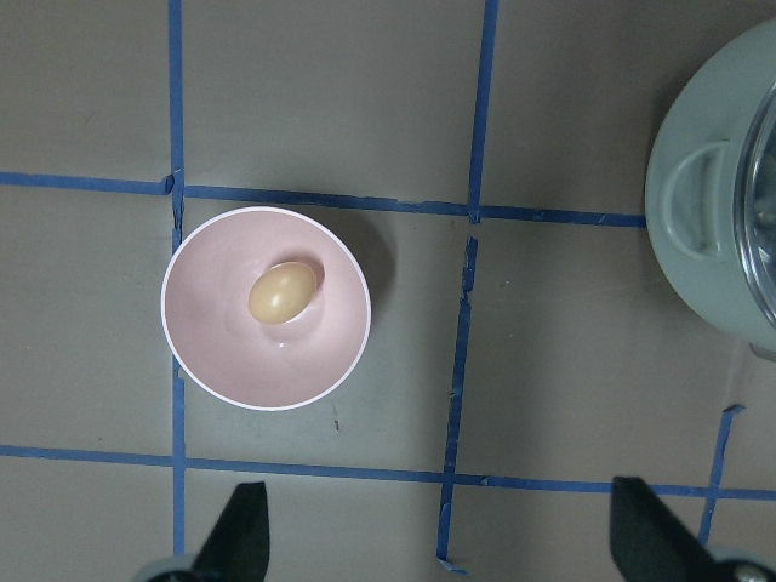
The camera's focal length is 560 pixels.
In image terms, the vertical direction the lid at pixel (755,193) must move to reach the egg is down.
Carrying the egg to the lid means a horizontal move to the right in the frame.
